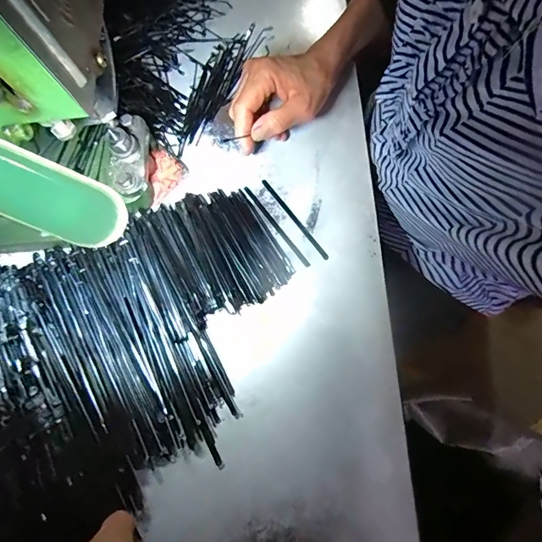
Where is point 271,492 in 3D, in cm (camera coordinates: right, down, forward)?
(0.2, 17.5, 31.6)

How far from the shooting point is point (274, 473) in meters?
0.32

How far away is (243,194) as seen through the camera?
1.216 feet

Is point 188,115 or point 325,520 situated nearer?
point 325,520

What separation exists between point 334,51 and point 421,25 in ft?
0.46

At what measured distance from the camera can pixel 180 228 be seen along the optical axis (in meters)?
0.35

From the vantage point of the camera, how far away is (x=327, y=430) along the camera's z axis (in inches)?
12.69

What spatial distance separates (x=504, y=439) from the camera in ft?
1.65

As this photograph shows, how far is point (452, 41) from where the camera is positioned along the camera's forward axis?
201mm

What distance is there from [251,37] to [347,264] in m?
0.28

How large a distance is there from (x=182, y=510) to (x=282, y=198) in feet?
0.91

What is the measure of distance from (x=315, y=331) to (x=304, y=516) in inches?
5.58

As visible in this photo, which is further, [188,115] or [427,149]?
[188,115]

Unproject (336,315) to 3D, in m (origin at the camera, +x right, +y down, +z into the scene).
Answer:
(0.060, 0.039, 0.342)

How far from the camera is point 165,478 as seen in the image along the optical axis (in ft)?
1.06

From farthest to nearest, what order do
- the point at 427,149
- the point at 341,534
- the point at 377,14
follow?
the point at 377,14 > the point at 341,534 > the point at 427,149

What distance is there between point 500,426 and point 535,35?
0.52 metres

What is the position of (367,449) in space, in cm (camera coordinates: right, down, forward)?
(7.9, 14.4, 31.4)

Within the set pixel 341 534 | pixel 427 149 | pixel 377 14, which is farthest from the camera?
pixel 377 14

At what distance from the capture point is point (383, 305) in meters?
0.34

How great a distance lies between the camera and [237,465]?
0.32 m

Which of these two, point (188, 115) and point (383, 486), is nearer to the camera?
point (383, 486)

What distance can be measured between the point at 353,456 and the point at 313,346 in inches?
3.62
